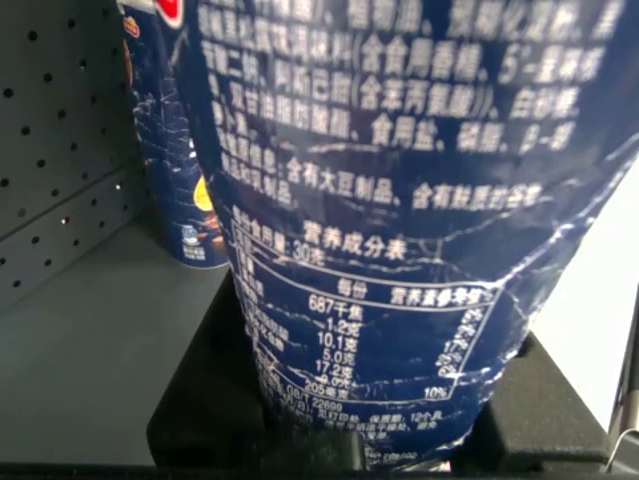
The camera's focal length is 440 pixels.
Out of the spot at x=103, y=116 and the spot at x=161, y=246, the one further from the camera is the spot at x=161, y=246.
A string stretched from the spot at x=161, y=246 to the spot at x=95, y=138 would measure 9.4 cm.
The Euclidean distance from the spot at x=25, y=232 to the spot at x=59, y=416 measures 11.4 cm.
